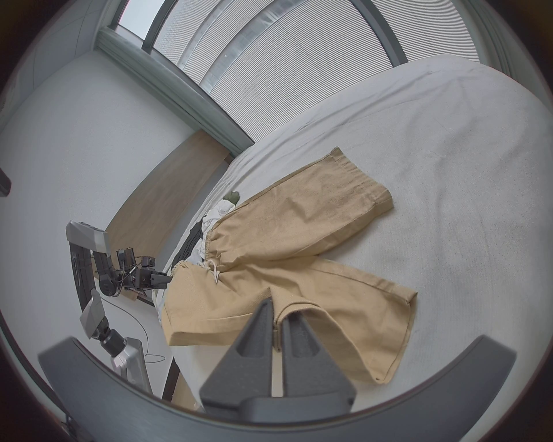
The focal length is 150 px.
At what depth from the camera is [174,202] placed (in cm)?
97.1

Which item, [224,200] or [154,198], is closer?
[224,200]

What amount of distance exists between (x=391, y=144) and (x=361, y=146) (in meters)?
0.069

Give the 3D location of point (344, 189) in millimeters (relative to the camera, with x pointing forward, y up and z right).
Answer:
(237, 56, 118)

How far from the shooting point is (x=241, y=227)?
16.01 inches

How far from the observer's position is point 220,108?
1116mm

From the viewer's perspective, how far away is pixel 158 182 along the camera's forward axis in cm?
90.8

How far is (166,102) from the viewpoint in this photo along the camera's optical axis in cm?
98.1

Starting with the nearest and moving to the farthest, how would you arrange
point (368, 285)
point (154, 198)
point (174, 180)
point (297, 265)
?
point (368, 285), point (297, 265), point (154, 198), point (174, 180)

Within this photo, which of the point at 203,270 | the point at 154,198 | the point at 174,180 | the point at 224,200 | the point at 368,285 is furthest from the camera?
the point at 174,180

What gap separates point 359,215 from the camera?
0.562 feet

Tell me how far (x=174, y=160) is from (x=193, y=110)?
50.3 centimetres

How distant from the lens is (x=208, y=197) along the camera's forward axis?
1.056 metres

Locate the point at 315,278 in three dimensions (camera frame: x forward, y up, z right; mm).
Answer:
(184, -75, 52)

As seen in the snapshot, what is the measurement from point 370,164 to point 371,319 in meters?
0.245

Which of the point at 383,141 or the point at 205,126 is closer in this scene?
the point at 383,141

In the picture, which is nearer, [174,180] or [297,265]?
[297,265]

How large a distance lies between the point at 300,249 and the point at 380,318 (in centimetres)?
12.7

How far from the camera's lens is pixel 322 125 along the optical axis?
1.577 feet

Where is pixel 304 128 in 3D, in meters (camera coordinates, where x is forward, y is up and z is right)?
(0.586, 0.411, 0.125)

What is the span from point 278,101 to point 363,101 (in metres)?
0.835

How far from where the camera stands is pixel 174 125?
1084 millimetres

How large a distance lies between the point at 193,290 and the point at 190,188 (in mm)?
1060
